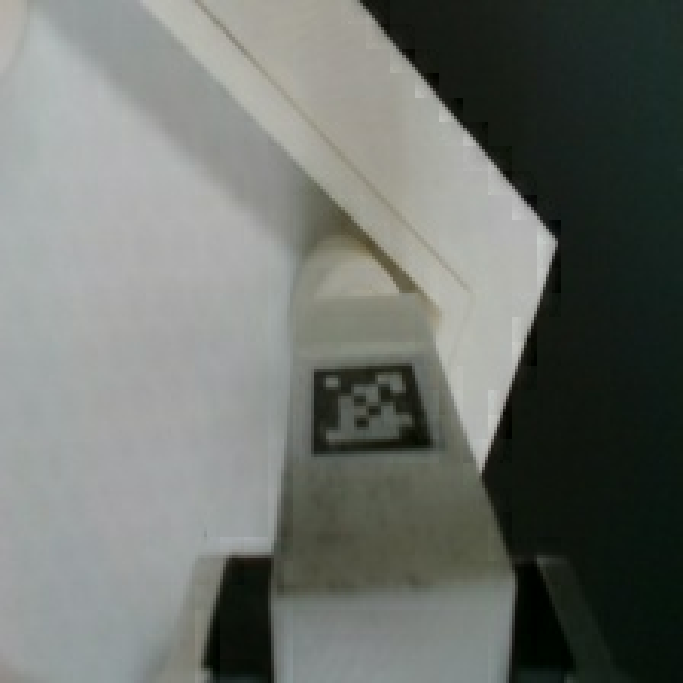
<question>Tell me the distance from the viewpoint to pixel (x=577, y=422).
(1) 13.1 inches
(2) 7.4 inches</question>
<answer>2</answer>
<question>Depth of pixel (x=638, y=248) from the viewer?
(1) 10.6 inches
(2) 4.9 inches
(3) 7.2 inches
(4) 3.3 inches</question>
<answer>3</answer>
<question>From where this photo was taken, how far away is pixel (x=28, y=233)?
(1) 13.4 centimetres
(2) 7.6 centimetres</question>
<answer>1</answer>
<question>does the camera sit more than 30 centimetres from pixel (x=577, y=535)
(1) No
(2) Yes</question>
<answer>1</answer>
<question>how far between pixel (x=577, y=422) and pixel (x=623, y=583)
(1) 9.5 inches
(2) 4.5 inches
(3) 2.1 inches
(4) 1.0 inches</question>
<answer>3</answer>
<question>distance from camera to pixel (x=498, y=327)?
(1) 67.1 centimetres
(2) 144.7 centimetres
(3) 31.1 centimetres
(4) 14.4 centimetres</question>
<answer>4</answer>
